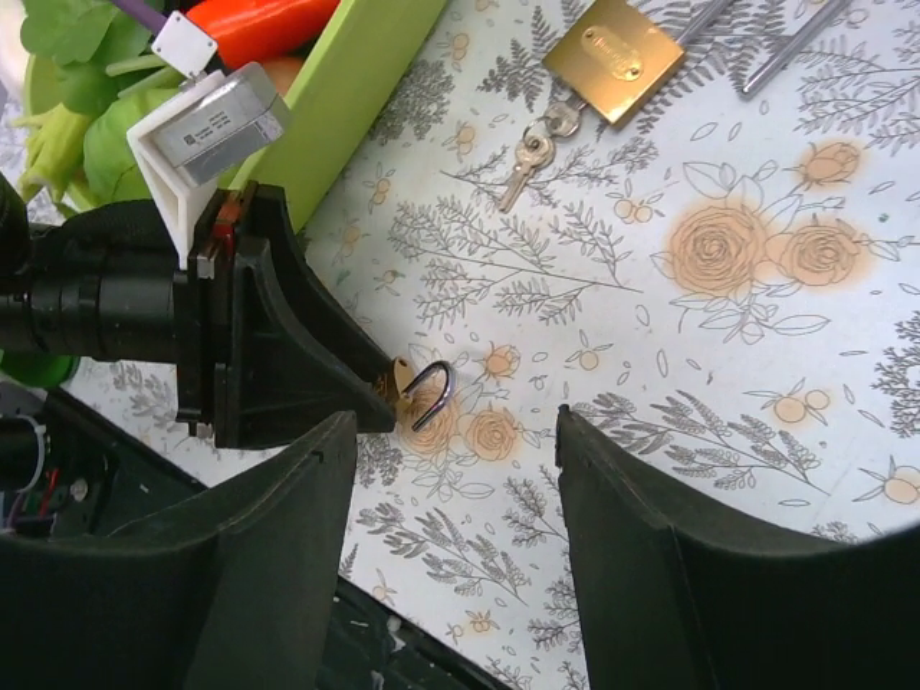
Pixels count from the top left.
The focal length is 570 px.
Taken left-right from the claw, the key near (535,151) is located 1.6 inches right.
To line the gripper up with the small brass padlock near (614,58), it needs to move 3.0 inches right.
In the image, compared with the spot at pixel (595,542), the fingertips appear higher.
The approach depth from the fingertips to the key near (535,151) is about 7.6 inches.
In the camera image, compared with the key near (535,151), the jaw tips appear lower.
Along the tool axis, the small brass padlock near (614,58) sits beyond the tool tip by 8.0 inches.
